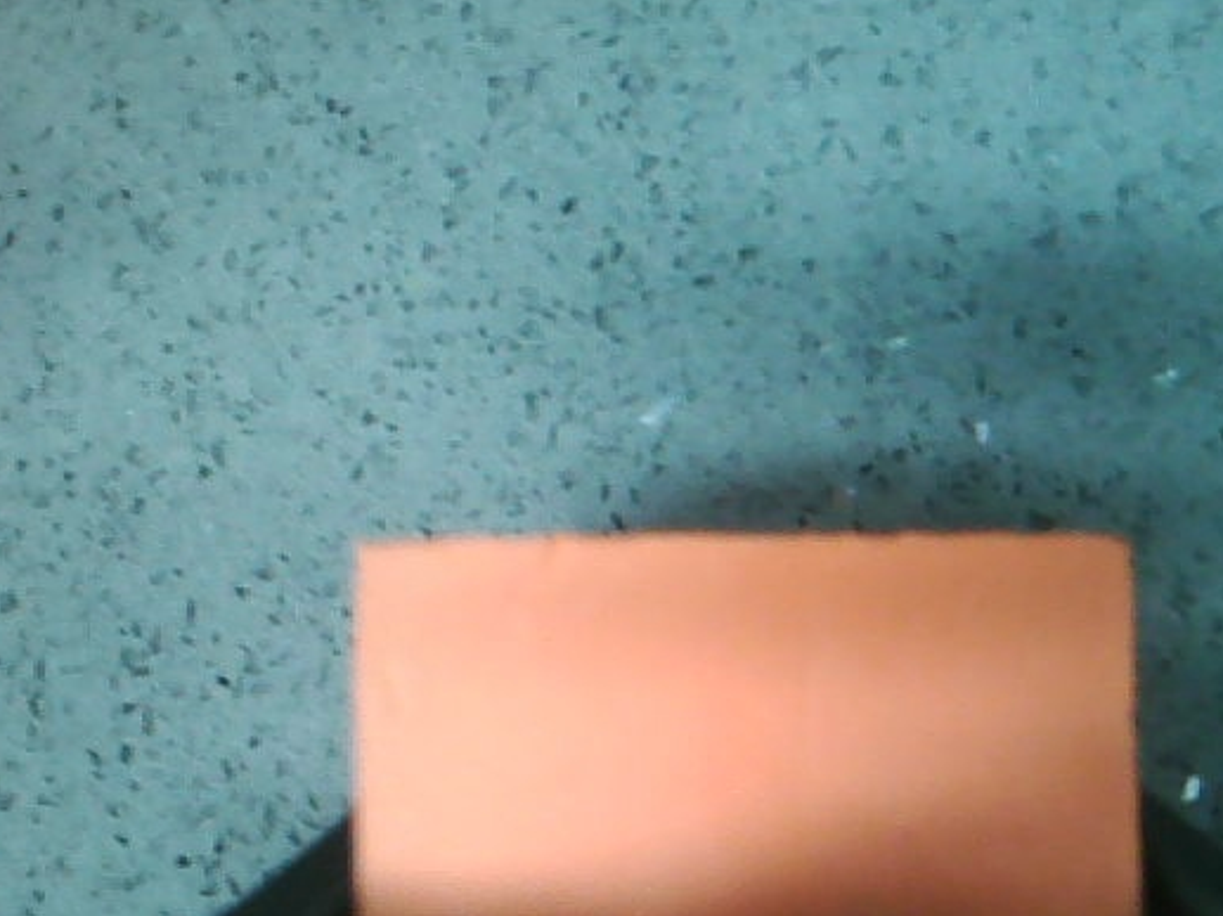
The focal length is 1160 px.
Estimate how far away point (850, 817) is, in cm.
8.8
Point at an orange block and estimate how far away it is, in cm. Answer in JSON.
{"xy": [748, 824], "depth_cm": 8.8}
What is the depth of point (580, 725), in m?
0.090
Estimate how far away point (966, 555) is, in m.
0.092
